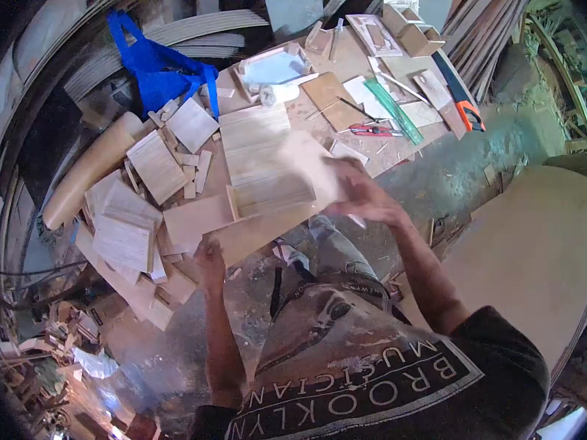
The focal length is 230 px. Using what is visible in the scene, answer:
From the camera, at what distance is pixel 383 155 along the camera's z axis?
62.0 centimetres

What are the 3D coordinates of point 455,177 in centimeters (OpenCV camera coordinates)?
(134.7, -36.1, 150.5)

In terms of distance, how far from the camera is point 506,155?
1.576 m

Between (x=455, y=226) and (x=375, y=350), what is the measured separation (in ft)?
5.968

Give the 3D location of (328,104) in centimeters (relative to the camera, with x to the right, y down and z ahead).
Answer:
(9.8, -33.2, 58.0)

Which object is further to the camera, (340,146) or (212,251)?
(340,146)

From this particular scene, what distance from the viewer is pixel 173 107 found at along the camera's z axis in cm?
53.8

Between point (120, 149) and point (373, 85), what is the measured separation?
793 mm

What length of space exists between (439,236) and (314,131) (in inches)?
57.25

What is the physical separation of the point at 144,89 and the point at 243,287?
4.016ft

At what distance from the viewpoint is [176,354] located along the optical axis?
135.9cm

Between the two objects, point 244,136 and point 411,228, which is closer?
point 411,228

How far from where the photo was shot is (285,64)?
555mm

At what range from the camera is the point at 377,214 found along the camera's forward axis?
369 millimetres

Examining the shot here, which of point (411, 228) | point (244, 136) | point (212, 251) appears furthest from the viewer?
point (244, 136)

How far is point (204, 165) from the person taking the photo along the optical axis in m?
0.569

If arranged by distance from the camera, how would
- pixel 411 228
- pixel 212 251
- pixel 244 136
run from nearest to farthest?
pixel 411 228 < pixel 212 251 < pixel 244 136

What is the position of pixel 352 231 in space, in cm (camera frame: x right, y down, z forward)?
(36.8, 7.3, 136.6)

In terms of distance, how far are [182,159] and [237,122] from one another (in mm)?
179

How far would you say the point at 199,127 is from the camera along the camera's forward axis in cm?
54.9

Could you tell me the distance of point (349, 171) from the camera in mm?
408

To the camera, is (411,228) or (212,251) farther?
(212,251)

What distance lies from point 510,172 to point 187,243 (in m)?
2.964
